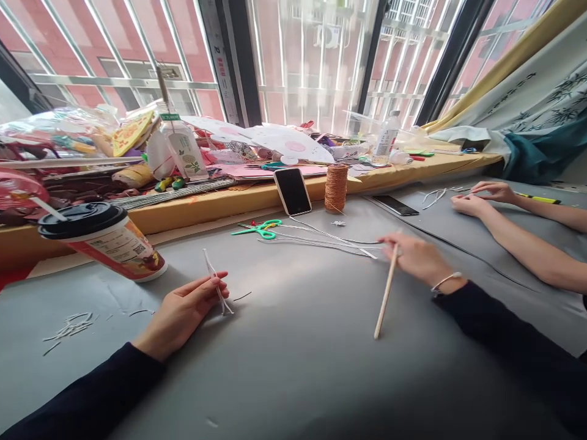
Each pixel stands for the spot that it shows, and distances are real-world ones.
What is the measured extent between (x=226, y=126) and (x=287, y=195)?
0.510 meters

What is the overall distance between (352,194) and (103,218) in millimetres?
671

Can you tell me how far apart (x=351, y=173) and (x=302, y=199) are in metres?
0.249

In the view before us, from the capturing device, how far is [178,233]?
578 mm

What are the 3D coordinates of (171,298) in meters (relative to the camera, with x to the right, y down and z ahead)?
(-0.169, 0.145, 0.273)

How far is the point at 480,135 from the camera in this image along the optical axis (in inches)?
46.50

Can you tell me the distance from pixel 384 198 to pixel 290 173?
0.424 metres

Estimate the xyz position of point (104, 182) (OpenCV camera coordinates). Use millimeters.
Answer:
(-597, -157, 648)

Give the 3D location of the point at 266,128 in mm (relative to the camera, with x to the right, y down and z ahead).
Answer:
(-109, -516, 841)

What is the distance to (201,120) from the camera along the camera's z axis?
2.545 ft

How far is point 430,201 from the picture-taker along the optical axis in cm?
73.7

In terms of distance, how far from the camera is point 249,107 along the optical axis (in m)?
0.997

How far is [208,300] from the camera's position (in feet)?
1.056

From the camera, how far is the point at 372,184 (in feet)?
2.307

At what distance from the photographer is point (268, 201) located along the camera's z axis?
0.590 m

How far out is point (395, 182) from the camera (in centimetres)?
76.5
